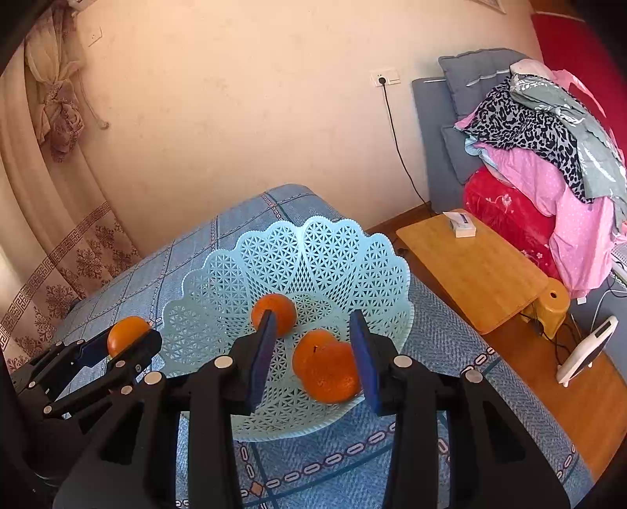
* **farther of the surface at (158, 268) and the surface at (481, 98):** surface at (481, 98)
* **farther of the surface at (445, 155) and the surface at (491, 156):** surface at (445, 155)
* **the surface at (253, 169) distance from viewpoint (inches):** 41
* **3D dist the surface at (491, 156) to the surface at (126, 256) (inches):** 73
